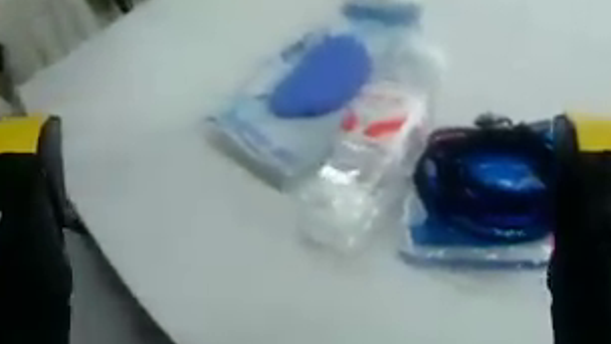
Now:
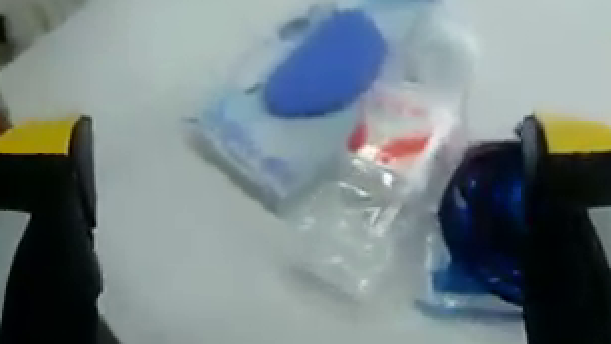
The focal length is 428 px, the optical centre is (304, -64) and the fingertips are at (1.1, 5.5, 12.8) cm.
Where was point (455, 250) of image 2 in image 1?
[430, 207]
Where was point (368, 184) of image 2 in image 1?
[356, 158]
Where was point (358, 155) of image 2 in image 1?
[348, 137]
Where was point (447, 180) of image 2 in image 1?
[421, 152]
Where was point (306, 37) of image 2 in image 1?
[302, 57]
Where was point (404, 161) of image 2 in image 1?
[386, 137]
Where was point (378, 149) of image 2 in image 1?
[364, 130]
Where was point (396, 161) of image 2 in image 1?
[378, 137]
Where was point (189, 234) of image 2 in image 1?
[207, 210]
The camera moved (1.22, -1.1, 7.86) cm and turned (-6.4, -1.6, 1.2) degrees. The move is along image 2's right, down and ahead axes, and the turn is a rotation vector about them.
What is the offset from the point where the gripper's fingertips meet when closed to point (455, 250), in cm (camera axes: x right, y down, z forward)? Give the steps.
Match in image 1: (430, 207)
Lens distortion: too large to triangulate
Depth by eye ≈ 15.6 cm
Right of the camera ≈ 7.3 cm
Down from the camera ≈ 15.2 cm
Offset = (right, down, depth) − fingertips = (7.3, 15.2, 15.6) − (1.1, 5.5, 12.8) = (6.2, 9.7, 2.8) cm
Between the fingers? no
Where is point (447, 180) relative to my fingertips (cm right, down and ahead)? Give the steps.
Match in image 1: (421, 152)
Lens distortion: too large to triangulate
Depth by eye ≈ 19.0 cm
Right of the camera ≈ 7.5 cm
Down from the camera ≈ 12.9 cm
Offset = (right, down, depth) − fingertips = (7.5, 12.9, 19.0) − (1.1, 5.5, 12.8) = (6.4, 7.4, 6.2) cm
Between the fingers? no
